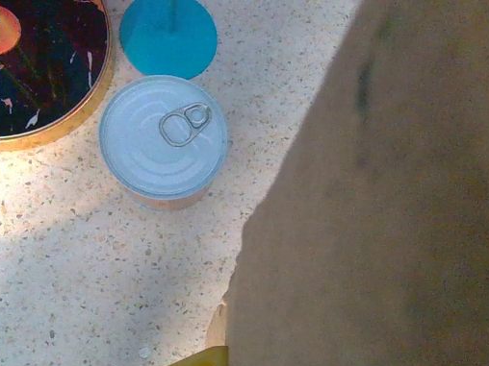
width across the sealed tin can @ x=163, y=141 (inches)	2.9
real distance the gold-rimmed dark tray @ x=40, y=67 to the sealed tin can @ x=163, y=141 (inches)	4.3
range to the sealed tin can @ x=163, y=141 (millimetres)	221
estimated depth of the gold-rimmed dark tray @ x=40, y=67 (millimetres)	251
